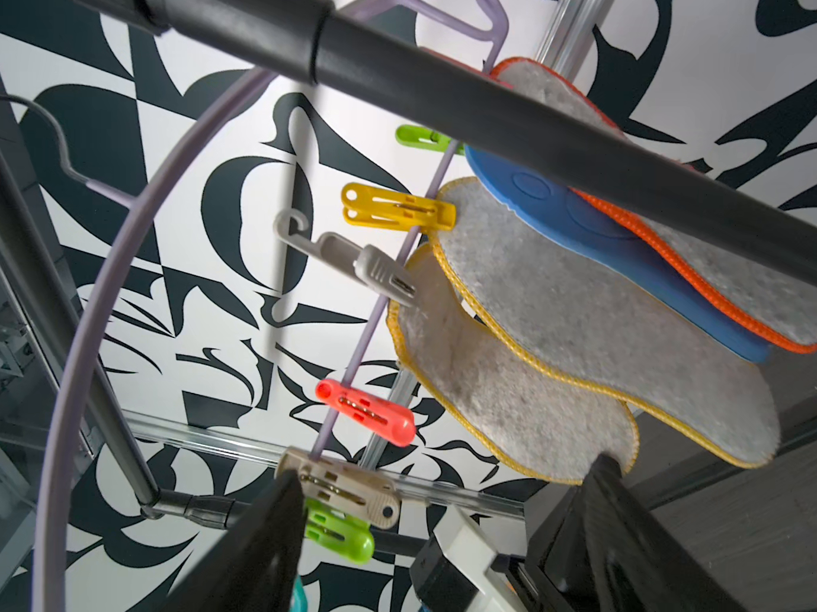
(1) Across and up/down, how far is the pegs seen at (395, 213) from where the TCP is pointing in millimetres? Reply in plain English.
Solution: 28 millimetres left and 22 millimetres up in the tool frame.
(2) how far forward must the claw go to be level with the pegs seen at (395, 213)
Give it in millimetres. Reply in plain English.
Solution: About 116 millimetres.
